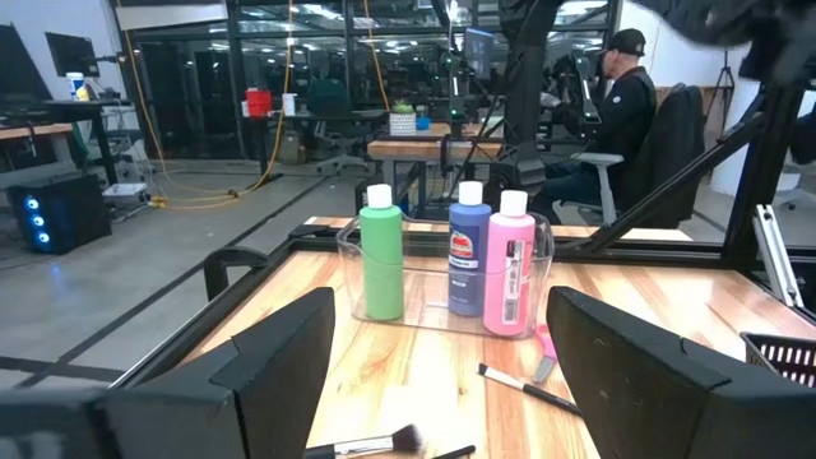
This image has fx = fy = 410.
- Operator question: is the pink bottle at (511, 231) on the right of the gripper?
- yes
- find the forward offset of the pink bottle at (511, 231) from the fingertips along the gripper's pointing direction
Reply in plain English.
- Only counting the approach direction, the pink bottle at (511, 231) is forward of the fingertip plane by 31.7cm.
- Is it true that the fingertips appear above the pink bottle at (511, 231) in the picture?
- No.
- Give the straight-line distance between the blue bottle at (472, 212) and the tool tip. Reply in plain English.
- The distance from the fingertips to the blue bottle at (472, 212) is 35.7cm.
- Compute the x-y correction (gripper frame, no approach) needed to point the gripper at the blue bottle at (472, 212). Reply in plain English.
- The sideways and vertical offset from the gripper's axis to the blue bottle at (472, 212) is 5.7cm to the right and 7.9cm down.
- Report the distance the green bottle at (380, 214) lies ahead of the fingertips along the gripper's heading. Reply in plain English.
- In the pointing direction, the distance still to close between the jaws and the green bottle at (380, 214) is 35.0cm.
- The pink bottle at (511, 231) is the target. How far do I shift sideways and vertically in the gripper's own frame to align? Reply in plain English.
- The sideways and vertical offset from the gripper's axis to the pink bottle at (511, 231) is 9.6cm to the right and 9.2cm down.
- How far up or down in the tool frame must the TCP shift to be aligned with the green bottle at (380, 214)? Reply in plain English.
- The gripper's vertical error to the green bottle at (380, 214), expressed in its own frame, is 8.4cm down.
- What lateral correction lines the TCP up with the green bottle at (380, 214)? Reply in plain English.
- Centering the tool tip on the green bottle at (380, 214) calls for a sideways translation of 4.6cm to the left.
